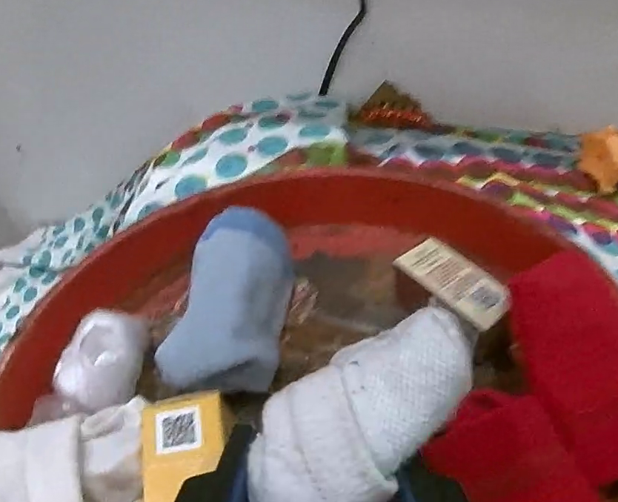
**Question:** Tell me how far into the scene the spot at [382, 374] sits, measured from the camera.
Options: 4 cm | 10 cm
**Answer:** 10 cm

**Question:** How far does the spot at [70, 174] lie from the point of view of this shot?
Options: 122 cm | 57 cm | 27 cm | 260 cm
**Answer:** 57 cm

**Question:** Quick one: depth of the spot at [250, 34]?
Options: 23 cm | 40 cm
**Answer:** 40 cm

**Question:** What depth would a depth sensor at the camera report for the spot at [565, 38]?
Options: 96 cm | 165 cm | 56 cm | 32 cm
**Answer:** 32 cm

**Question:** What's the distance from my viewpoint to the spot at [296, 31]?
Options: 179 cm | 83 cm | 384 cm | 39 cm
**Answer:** 39 cm

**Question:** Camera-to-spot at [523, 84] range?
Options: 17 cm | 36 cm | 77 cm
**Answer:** 36 cm

